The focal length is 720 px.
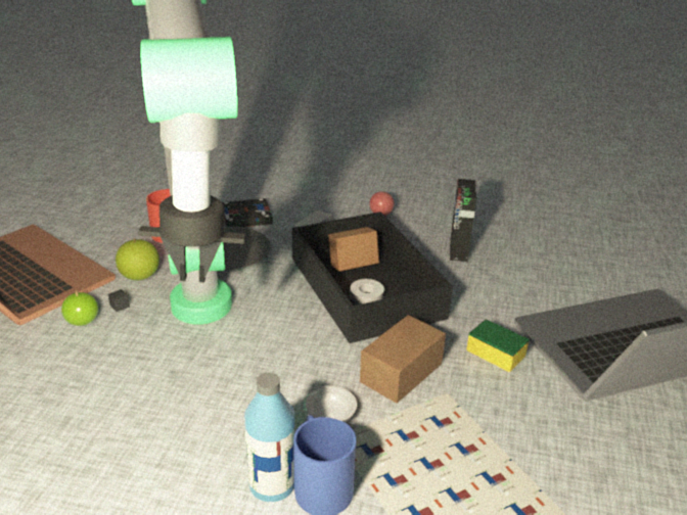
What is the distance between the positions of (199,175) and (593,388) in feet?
2.294

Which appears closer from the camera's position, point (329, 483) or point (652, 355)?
point (329, 483)

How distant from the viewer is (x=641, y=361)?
1069mm

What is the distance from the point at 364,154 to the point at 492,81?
2.638 feet

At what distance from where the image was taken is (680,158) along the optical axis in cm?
198.2

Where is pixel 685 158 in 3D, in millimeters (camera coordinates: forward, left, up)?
(1983, -940, 271)

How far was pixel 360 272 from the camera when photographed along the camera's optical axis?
1451mm

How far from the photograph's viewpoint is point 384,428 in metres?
1.089

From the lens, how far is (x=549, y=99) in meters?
2.369

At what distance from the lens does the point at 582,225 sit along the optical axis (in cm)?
164.7

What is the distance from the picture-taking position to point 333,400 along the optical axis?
112.7cm

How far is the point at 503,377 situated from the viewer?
3.922 ft

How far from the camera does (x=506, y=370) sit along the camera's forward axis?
3.960 feet

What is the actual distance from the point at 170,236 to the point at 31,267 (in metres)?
0.726

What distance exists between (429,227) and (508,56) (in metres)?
1.425

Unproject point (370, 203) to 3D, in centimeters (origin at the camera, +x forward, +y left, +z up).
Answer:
(164.1, -6.2, 12.3)

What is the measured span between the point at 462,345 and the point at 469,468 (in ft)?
0.917

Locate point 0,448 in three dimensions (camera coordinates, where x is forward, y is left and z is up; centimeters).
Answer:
(103.6, 49.7, -27.7)

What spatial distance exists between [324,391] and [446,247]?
54.1 cm
